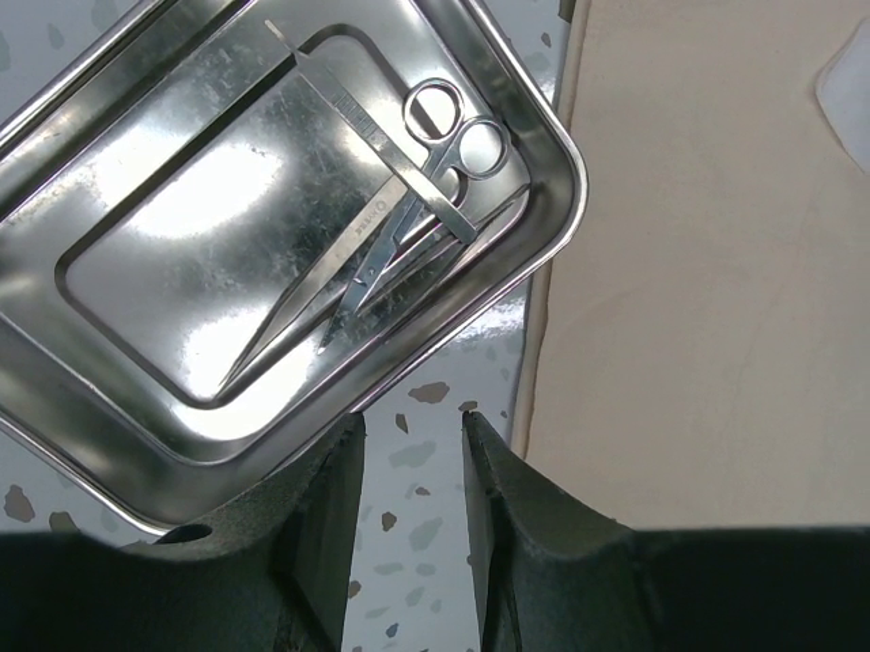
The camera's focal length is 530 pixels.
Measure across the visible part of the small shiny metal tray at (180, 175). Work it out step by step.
Actual span ≈ 15.5 cm
Edges: (101, 40), (382, 391)
Apparent span = √((382 - 101)² + (391 - 40)²) = 450 px
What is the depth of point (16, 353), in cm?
22.3
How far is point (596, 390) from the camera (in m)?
0.288
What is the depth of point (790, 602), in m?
0.031
